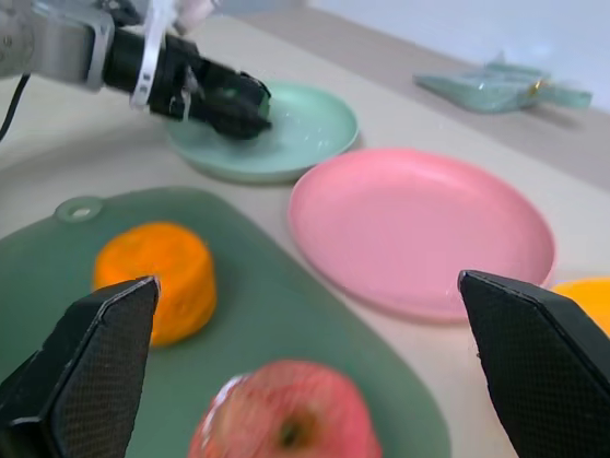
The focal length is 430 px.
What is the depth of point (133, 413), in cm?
8.2
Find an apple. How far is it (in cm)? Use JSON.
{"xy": [286, 453], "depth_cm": 15.1}
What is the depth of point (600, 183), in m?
0.401
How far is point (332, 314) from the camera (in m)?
0.283
